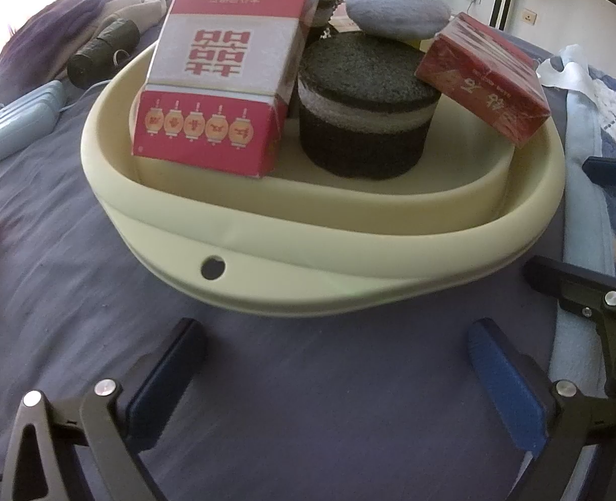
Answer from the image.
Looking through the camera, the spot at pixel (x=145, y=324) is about 5 inches away.
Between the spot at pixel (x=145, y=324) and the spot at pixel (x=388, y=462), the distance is 4 inches.
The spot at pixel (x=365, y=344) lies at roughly 4 inches from the camera.
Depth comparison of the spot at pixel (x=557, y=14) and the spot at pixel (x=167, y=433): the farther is the spot at pixel (x=557, y=14).
